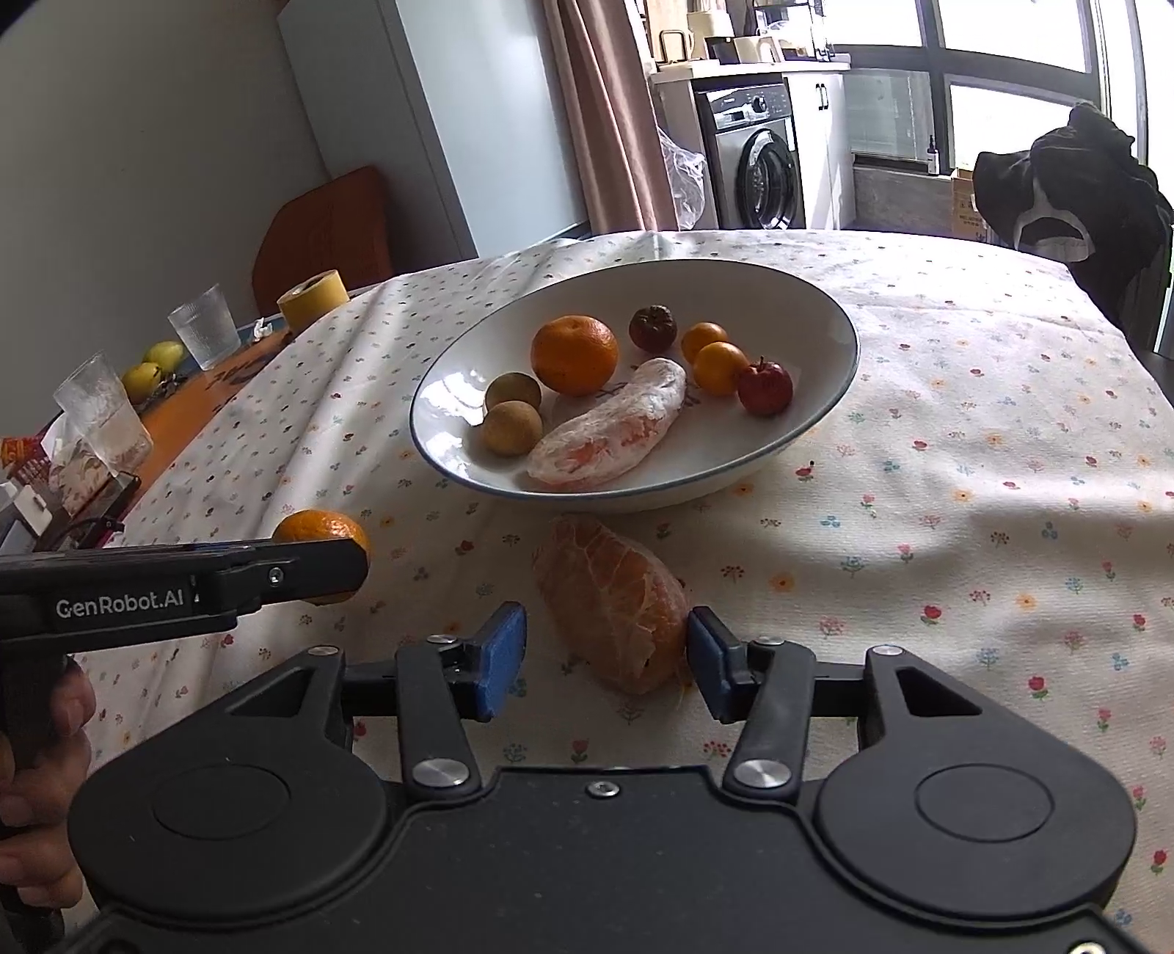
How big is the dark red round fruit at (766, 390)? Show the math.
Real span ≈ 2.4 cm
Opposite edges: (751, 365), (779, 412)
Span in pixels = sqrt((779 - 751)^2 + (412 - 365)^2) = 55 px
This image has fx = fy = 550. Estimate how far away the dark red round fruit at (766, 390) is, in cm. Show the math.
Depth = focal length * real span / span in pixels = 550 * 2.4 / 55 = 24.0 cm
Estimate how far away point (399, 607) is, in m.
0.208
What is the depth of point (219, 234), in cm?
100.6
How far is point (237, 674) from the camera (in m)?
0.189
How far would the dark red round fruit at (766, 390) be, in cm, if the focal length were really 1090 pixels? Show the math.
Depth = focal length * real span / span in pixels = 1090 * 2.4 / 55 = 47.6 cm
